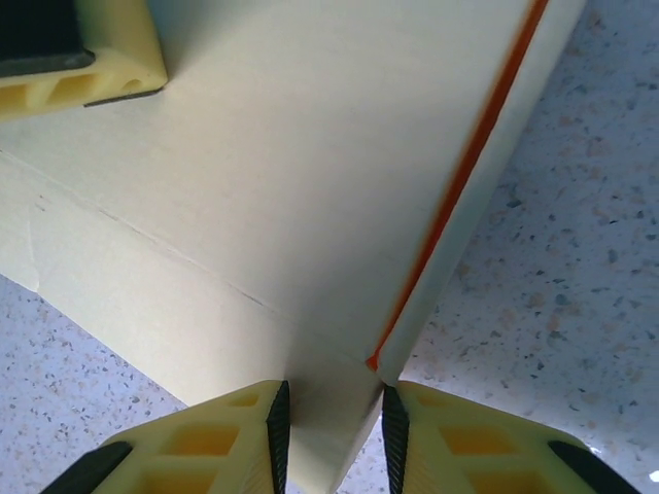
Prompt: Let me check the distance from the surface at x=451, y=440 to the surface at x=49, y=230. Report lengths in mm. Reply in plain English.
Response: Taking depth into account, the surface at x=451, y=440 and the surface at x=49, y=230 are 123 mm apart.

Prompt: please estimate depth for the surface at x=451, y=440
Report lengths in mm. Reply in plain English.
Response: Looking through the camera, the surface at x=451, y=440 is about 68 mm away.

Prompt: What is the Euclidean distance between the surface at x=380, y=105 and the surface at x=296, y=120? Report lengths in mm. Reply in plain English.
Response: The surface at x=296, y=120 lies at a distance from the surface at x=380, y=105 of about 18 mm.

Prompt: Out of the surface at x=380, y=105 and the surface at x=150, y=315, which one is the farther away? Reply in plain English.
Response: Depth comparison of the surface at x=380, y=105 and the surface at x=150, y=315: the farther is the surface at x=150, y=315.

Prompt: depth of the surface at x=49, y=230
Report lengths in mm. Reply in plain English.
Response: The camera is separated from the surface at x=49, y=230 by 119 mm.

Prompt: Compute the depth of the surface at x=296, y=120 in camera coordinates. Report lengths in mm. Reply in plain English.
Response: The surface at x=296, y=120 has a depth from the camera of 87 mm.

Prompt: So is the surface at x=626, y=470 further from the camera than 80 mm, would you say? Write 1 for yes and 0 for no.
Response: 1

